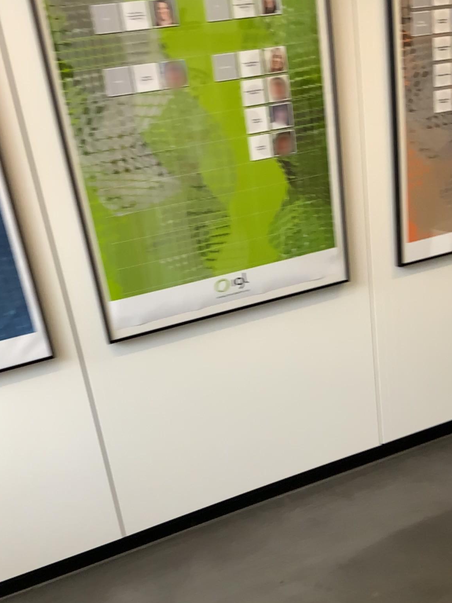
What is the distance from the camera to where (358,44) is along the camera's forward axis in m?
2.16

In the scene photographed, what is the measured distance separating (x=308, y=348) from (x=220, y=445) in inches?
19.8

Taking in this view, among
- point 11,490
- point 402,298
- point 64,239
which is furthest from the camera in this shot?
point 402,298

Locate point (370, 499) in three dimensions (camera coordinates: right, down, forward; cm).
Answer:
(57, 77, 243)

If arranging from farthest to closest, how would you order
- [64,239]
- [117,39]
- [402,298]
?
[402,298], [64,239], [117,39]

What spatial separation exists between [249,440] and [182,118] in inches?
47.6

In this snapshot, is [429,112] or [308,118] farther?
[429,112]

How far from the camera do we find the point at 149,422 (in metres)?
2.25

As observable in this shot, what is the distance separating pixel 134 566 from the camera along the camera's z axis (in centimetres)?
226

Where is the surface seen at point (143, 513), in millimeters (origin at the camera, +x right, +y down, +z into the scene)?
(-308, 794, 2339)

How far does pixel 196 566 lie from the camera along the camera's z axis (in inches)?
87.6

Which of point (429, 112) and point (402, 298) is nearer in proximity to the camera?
point (429, 112)

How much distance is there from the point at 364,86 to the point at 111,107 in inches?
35.2

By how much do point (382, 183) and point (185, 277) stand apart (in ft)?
2.70

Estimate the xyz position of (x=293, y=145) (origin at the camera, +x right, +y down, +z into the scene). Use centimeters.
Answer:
(23, -53, 214)

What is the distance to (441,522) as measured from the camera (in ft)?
7.36

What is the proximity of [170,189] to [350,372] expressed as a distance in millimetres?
1049

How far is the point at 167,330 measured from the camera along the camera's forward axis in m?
2.18

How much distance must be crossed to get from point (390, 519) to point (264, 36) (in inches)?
68.5

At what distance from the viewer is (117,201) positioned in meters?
1.98

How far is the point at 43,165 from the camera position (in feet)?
6.23

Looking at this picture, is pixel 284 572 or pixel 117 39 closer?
pixel 117 39

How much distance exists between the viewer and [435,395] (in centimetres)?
271
